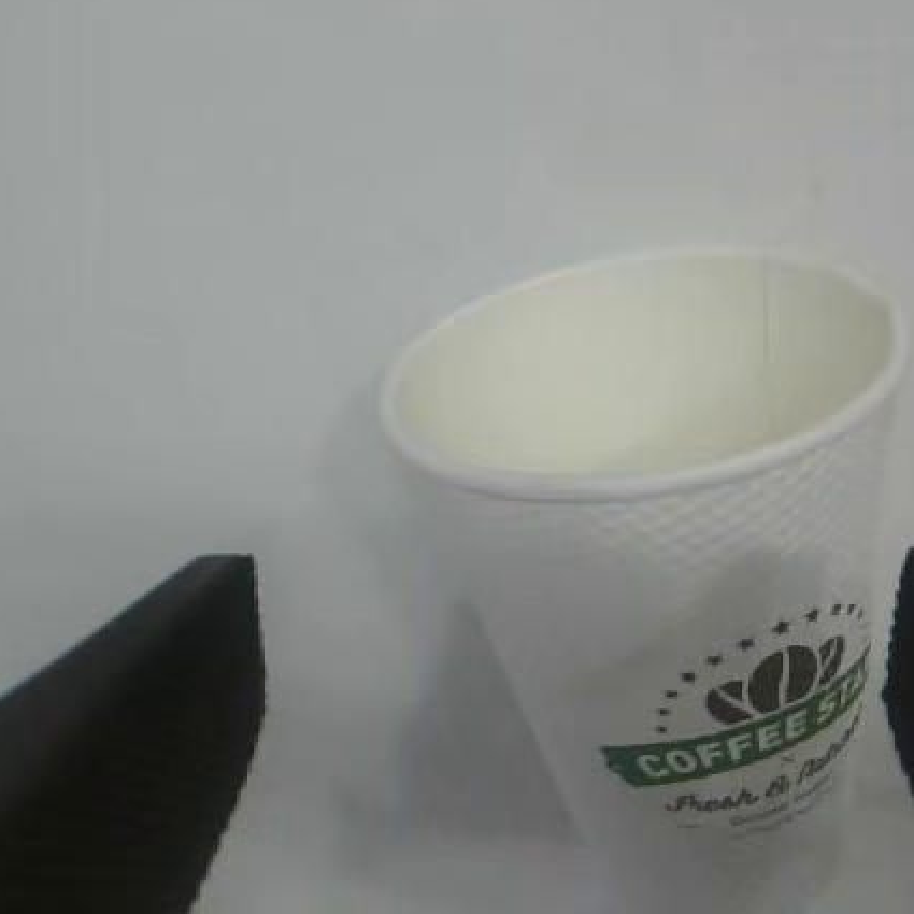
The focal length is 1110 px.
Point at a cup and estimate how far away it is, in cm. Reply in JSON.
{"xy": [682, 527], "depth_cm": 14.9}
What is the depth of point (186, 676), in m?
0.101
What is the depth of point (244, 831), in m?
0.365
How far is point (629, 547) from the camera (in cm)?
15.1
